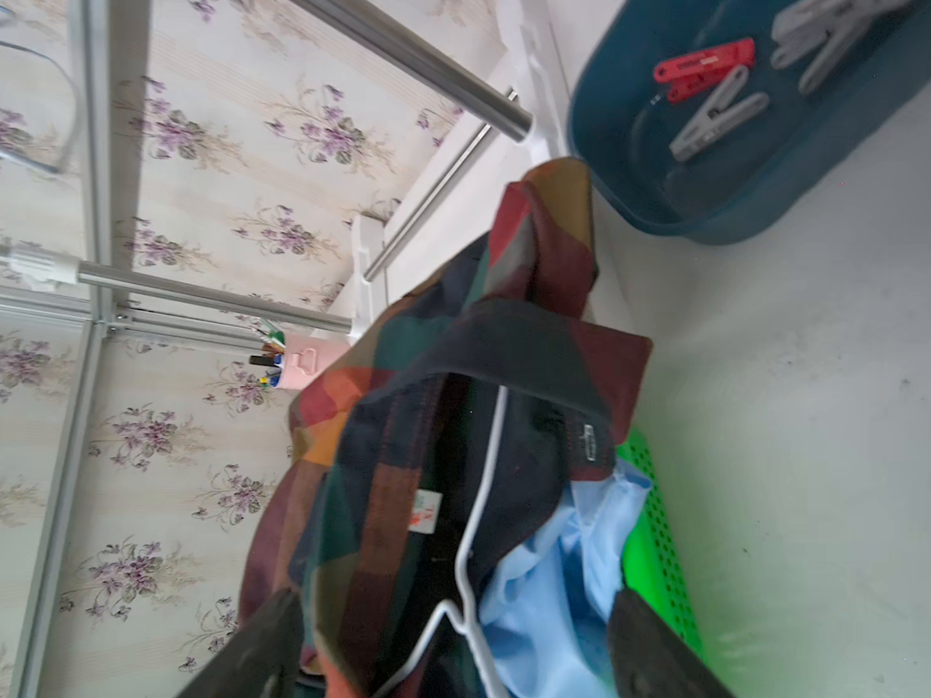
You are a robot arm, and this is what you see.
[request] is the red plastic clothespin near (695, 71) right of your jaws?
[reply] Yes
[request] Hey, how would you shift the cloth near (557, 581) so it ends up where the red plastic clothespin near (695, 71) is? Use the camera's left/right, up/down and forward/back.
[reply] 105 mm to the right / 287 mm up / 58 mm forward
